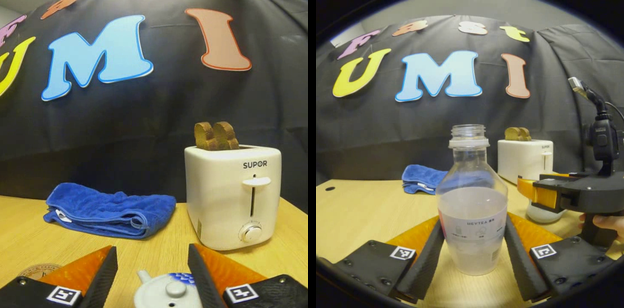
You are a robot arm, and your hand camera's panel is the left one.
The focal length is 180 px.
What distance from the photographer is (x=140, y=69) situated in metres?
0.412

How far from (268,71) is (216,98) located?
222 millimetres

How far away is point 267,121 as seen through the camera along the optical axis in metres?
0.411

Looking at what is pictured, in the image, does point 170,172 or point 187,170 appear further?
point 170,172

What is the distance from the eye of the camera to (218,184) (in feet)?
0.656

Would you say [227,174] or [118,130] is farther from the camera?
[118,130]

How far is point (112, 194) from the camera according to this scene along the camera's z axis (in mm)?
447

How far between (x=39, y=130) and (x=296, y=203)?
2.635ft

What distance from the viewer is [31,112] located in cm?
45.9

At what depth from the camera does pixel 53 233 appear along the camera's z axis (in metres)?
0.283

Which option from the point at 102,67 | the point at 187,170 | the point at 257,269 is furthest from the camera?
the point at 102,67

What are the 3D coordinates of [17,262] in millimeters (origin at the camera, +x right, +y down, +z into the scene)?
(-221, 189, 166)

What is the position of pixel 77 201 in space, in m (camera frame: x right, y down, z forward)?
(-0.197, 0.135, 0.411)

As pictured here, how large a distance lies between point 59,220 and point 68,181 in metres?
0.175

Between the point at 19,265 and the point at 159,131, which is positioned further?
the point at 159,131

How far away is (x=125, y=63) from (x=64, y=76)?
191 millimetres

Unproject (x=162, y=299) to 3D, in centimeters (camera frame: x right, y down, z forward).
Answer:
(0.6, 10.4, 7.6)

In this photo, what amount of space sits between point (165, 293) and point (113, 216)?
0.249 metres

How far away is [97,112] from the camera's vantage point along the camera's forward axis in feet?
1.452

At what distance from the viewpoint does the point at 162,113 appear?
434mm

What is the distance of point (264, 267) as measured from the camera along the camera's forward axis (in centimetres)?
15.3

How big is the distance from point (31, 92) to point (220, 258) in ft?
2.160

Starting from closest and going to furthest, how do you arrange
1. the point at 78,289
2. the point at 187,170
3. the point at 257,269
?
the point at 78,289
the point at 257,269
the point at 187,170
